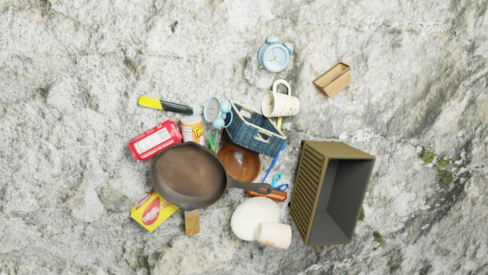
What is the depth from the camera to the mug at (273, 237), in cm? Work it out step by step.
Edges: (255, 235), (291, 235)
Physical span across the view ≈ 12.5 cm
Span in pixels = 291 − 255 = 36 px
Focal length ≈ 350 px
Distance = focal length × physical span ÷ span in pixels = 350 × 12.5 ÷ 36 = 121.5 cm
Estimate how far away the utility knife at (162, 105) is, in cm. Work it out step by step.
Edges: (138, 100), (194, 111)
Physical span across the view ≈ 16.5 cm
Span in pixels = √((194 − 138)² + (111 − 100)²) = 57 px
Distance = focal length × physical span ÷ span in pixels = 350 × 16.5 ÷ 57 = 101.3 cm
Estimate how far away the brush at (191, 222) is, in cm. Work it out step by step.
Edges: (191, 210), (193, 234)
Physical span across the view ≈ 7.9 cm
Span in pixels = √((193 − 191)² + (234 − 210)²) = 24 px
Distance = focal length × physical span ÷ span in pixels = 350 × 7.9 ÷ 24 = 115.2 cm
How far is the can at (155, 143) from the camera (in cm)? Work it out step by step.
Edges: (131, 153), (178, 128)
Physical span across the view ≈ 15.5 cm
Span in pixels = √((178 − 131)² + (153 − 128)²) = 53 px
Distance = focal length × physical span ÷ span in pixels = 350 × 15.5 ÷ 53 = 102.4 cm
